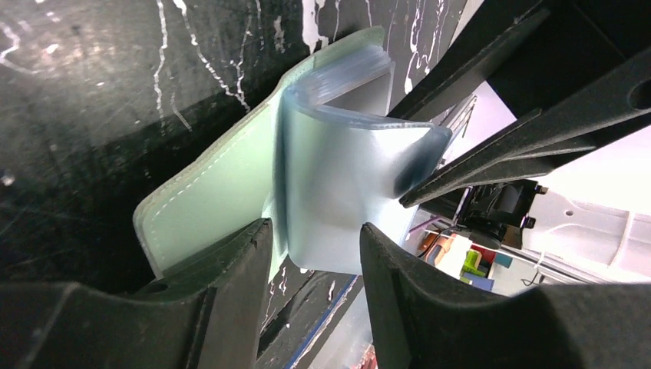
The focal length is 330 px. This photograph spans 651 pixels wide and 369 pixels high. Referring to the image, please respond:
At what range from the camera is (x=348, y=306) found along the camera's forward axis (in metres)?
0.39

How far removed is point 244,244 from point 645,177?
2.380 feet

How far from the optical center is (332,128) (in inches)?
4.66

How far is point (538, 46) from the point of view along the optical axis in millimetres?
132

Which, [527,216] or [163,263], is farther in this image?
[527,216]

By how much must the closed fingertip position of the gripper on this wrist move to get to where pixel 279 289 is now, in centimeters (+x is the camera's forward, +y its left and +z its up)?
(6.3, 2.3, -4.7)

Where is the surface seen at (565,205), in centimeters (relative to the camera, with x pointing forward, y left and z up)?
(37.8, -28.3, -2.1)

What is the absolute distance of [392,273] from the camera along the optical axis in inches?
3.39

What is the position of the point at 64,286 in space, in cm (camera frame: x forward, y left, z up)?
(3.4, 2.7, -1.0)

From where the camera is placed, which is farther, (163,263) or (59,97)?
(163,263)

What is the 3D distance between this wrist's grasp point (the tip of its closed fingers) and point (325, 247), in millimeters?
18

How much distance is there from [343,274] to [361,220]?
207mm

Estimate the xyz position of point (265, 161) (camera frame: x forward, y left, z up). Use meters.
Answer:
(0.134, 0.022, 0.010)

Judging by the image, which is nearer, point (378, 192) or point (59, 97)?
point (59, 97)

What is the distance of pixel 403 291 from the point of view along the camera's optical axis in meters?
0.08

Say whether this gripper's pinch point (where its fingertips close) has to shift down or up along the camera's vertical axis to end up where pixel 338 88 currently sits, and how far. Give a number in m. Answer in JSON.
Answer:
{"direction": "up", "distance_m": 0.059}

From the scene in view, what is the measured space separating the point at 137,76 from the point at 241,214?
0.210 feet

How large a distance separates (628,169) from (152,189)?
74.1 cm

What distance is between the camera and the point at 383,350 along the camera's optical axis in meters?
0.10

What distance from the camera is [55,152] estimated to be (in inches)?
2.97

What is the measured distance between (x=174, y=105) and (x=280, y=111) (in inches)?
1.67

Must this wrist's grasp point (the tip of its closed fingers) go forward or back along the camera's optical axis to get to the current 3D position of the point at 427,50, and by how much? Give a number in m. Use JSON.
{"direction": "forward", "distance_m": 0.137}

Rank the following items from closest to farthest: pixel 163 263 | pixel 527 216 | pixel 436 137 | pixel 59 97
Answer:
pixel 59 97
pixel 163 263
pixel 436 137
pixel 527 216

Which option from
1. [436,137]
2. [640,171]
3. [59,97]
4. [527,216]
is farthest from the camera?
[640,171]

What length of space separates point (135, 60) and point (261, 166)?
60 millimetres

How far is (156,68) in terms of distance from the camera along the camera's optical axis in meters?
0.09

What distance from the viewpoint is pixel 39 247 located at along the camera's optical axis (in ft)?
0.26
